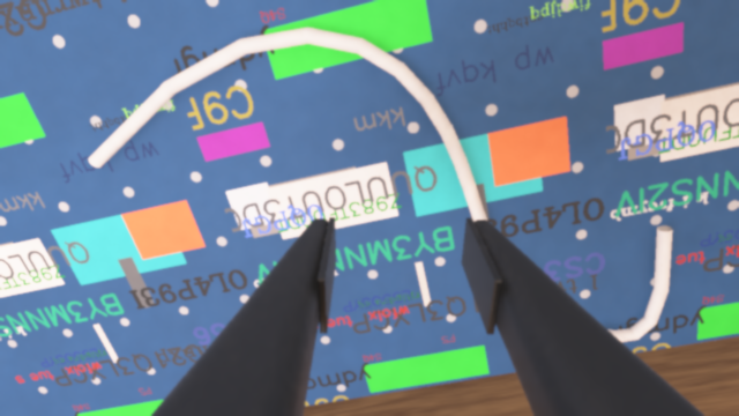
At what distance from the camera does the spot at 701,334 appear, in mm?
211 mm

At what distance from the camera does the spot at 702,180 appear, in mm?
182 mm

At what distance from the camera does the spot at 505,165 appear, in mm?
182 mm

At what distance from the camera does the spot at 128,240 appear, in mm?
200 mm

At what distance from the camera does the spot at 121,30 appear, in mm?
166 mm

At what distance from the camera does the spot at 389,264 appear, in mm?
201 mm

